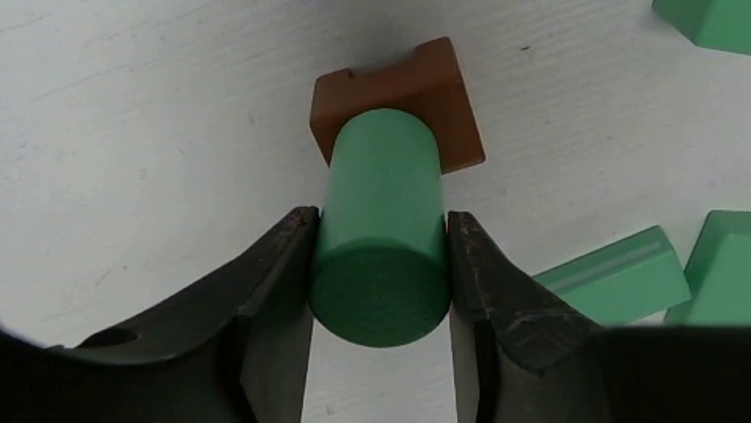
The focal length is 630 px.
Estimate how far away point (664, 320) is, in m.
0.26
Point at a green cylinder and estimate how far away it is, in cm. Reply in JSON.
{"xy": [380, 274], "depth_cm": 12.4}
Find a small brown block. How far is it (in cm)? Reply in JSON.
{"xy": [423, 85], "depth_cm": 17.0}
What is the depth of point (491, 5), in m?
0.19
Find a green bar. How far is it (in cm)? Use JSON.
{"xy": [743, 250], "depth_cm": 22.6}
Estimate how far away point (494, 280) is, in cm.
9.8
